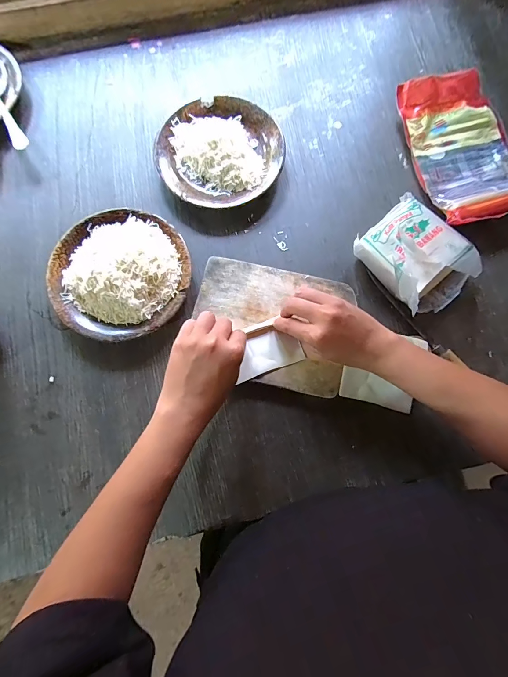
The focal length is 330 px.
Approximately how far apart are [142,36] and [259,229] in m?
0.408

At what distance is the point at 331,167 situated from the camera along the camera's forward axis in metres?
0.506

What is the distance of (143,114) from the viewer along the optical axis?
1.727ft

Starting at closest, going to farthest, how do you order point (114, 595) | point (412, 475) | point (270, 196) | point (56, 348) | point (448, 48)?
1. point (114, 595)
2. point (412, 475)
3. point (56, 348)
4. point (270, 196)
5. point (448, 48)

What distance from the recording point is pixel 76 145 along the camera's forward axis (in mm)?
512

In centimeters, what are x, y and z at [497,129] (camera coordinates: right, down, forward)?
(37.3, -32.1, 50.6)

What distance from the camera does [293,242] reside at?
48.1 centimetres

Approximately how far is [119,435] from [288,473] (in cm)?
22.1

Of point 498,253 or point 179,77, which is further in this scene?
point 179,77

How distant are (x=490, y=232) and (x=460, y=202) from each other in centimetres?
6.8

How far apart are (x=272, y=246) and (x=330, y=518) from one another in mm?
365

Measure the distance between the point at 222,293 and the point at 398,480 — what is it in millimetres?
326

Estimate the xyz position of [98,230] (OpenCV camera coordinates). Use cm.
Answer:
(-21.5, -15.0, 45.8)

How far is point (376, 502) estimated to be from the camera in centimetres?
39.7

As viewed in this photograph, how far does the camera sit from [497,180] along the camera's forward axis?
48.7cm

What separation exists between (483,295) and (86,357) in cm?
55.4

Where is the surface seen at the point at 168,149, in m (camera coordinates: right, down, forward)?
(-0.127, -0.280, 0.489)

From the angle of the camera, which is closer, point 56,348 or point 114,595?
point 114,595

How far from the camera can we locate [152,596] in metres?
1.191

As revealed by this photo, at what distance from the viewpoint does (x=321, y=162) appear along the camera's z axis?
0.507 meters

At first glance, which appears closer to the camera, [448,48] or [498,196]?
[498,196]

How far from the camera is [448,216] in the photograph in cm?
46.8

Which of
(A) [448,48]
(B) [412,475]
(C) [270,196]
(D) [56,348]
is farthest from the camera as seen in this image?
(A) [448,48]
